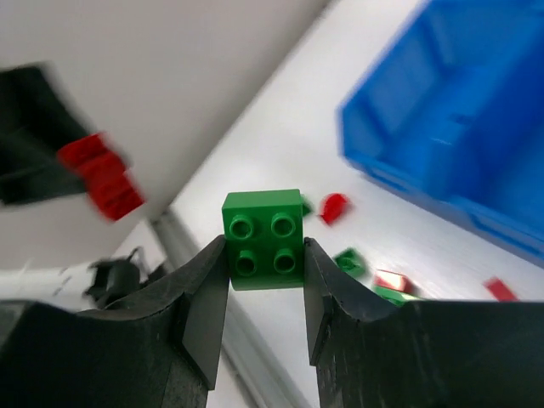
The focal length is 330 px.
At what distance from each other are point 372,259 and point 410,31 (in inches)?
11.88

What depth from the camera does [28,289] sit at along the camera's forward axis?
0.486 meters

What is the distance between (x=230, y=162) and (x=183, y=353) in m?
0.663

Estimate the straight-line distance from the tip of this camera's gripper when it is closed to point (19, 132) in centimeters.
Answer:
22.3

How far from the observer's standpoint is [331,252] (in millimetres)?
467

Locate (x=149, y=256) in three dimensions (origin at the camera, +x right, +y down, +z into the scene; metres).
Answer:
(-0.288, 0.121, 0.736)

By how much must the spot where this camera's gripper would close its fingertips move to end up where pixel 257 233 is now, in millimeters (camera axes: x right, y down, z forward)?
(-3, -6, -14)

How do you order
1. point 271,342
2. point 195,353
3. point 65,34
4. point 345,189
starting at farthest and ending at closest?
1. point 65,34
2. point 345,189
3. point 271,342
4. point 195,353

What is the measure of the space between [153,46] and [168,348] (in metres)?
0.770

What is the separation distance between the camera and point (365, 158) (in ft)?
1.432

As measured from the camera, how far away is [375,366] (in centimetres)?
4.6

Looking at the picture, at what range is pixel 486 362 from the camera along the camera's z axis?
30 mm

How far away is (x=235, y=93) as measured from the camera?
83.8cm

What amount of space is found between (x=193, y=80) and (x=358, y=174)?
19.03 inches

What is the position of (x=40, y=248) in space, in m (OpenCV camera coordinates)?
(-0.543, 0.107, 0.748)

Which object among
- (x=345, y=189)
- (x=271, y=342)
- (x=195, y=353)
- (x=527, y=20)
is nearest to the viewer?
(x=195, y=353)

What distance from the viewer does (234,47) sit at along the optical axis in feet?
2.591

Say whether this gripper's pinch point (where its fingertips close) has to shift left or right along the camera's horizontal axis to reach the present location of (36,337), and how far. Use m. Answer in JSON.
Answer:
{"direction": "left", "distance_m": 0.021}

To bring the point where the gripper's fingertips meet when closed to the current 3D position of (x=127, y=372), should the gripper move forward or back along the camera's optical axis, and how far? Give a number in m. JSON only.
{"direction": "back", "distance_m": 0.093}

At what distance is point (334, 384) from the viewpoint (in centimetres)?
6.6

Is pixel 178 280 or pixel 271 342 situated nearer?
pixel 178 280

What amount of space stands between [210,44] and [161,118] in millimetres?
203

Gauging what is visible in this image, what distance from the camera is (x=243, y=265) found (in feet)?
0.460

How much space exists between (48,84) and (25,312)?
1.050ft

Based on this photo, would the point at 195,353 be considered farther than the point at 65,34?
No

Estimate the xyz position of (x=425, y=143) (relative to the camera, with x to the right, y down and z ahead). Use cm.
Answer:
(20.0, -8.0, 45.4)

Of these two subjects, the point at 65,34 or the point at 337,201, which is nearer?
the point at 337,201
